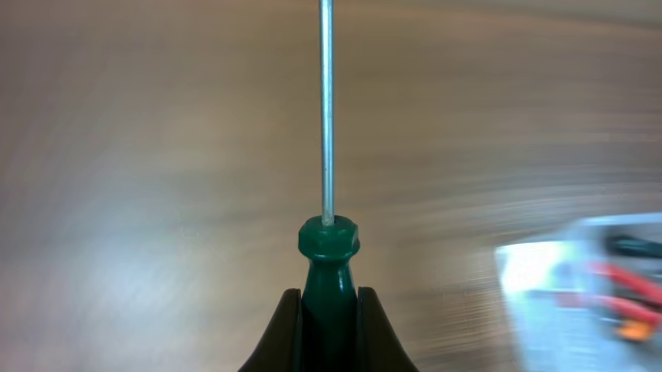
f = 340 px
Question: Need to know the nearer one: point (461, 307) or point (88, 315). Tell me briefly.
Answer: It looks like point (88, 315) is nearer.

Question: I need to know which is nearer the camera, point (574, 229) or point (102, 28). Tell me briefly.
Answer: Point (102, 28), it seems.

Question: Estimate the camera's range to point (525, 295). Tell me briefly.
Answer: Around 32.8 cm.

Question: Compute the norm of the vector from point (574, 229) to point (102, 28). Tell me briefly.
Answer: Straight line: 51.2 cm.

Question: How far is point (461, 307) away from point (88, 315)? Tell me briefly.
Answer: I'd say 31.2 cm.

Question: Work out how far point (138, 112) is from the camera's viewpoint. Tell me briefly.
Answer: It's 29.5 cm away.

